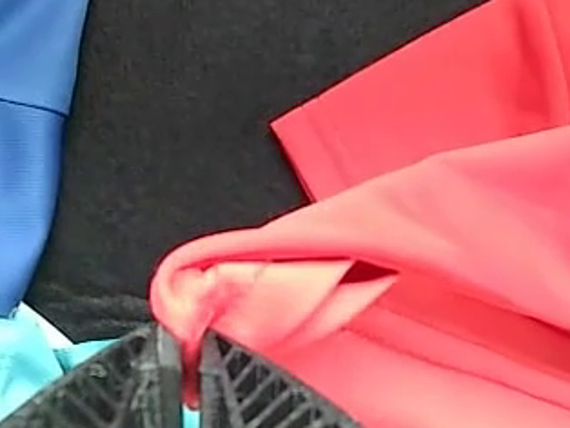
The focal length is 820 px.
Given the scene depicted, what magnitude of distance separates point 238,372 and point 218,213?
0.476 feet

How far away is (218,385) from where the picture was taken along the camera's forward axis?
12.4cm

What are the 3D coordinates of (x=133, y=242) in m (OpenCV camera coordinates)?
(-0.050, 0.009, 0.271)

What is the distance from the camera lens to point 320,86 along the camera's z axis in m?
0.270

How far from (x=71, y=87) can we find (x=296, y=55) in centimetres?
7.5

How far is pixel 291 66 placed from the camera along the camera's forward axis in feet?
0.891

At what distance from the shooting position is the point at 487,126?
0.866 ft

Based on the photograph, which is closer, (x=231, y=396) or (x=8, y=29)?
(x=231, y=396)

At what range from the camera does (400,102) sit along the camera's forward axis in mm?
266

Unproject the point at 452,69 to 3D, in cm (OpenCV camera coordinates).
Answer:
(5.3, -4.6, 26.5)

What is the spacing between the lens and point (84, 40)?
0.276 metres

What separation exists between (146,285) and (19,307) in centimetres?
4.1

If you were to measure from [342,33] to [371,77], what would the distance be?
18 mm

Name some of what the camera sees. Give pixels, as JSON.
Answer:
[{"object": "red shirt", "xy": [565, 207]}]

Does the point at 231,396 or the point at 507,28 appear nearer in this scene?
the point at 231,396

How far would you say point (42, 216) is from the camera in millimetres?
268

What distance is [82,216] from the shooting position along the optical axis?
273 millimetres
